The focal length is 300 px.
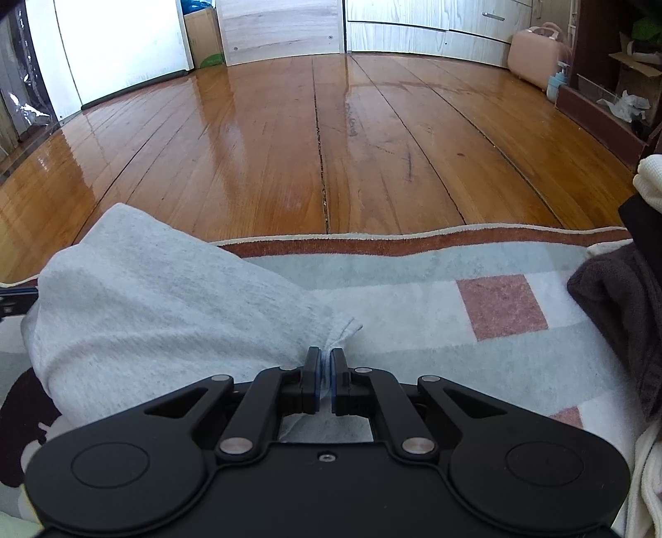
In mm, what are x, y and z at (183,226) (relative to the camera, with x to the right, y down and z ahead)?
(-153, -69, 301)

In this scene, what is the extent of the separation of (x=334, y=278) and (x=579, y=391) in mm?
219

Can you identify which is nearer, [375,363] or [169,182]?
[375,363]

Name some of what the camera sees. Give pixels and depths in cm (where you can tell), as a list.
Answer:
- light grey garment (157, 315)
- glossy wooden floor (331, 145): 38.8 cm
- rug (414, 298): 23.3 cm

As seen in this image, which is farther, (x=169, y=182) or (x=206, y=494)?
(x=169, y=182)

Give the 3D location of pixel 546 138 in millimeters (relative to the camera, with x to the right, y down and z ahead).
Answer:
(413, -291, 433)

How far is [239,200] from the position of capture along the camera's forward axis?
0.32m

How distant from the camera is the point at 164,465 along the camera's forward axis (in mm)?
48

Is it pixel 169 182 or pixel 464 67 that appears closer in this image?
pixel 169 182

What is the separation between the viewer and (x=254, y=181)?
34.2 cm

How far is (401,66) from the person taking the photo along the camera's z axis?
2.367 ft

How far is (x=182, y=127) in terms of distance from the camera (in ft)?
1.61

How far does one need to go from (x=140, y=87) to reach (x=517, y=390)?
4.749 feet

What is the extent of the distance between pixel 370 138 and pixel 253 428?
0.42 m

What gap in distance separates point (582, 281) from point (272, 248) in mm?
272

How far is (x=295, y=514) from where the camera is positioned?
0.04m

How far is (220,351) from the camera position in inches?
6.24

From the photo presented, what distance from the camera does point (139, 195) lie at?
1.156 feet
